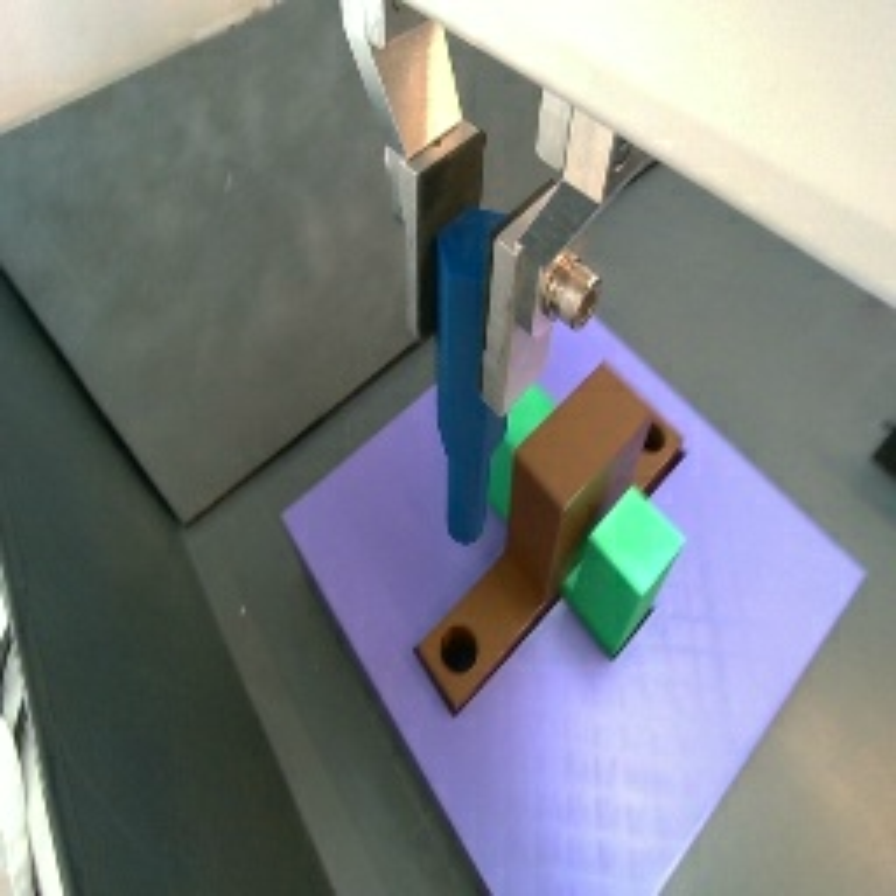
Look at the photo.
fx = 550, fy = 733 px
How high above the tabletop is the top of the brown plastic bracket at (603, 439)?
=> 13.3 cm
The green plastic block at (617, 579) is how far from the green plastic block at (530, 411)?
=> 7.6 cm
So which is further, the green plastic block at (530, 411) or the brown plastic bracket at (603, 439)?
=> The green plastic block
